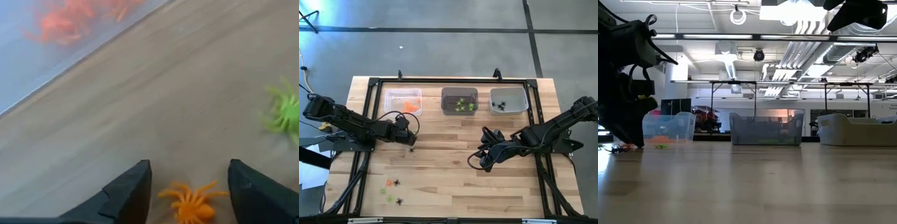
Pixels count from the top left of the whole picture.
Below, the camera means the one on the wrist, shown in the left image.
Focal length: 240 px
the orange spider trinket at (x=190, y=213) vertical misalignment, end effector frame:
down by 1.7 cm
finger alignment to the green spider at (x=293, y=114):
right by 4.9 cm; up by 2.5 cm
the orange spider trinket at (x=190, y=213) distance from viewpoint:
10.9 cm
